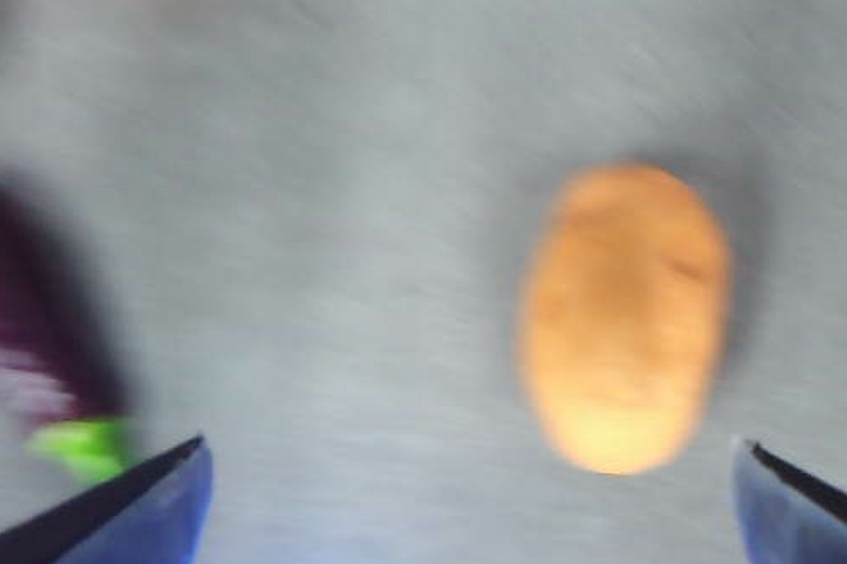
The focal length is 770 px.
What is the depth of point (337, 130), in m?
0.32
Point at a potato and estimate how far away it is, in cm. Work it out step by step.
Location: (625, 317)
Edge pixels: (589, 469), (655, 168)
Span in pixels = sqrt((655 - 589)^2 + (469 - 168)^2) = 308 px
Real span: about 9.3 cm
Distance from the camera = focal length * real span / span in pixels = 770 * 9.3 / 308 = 23.3 cm
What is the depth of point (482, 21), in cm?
29.9
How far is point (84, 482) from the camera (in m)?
0.34
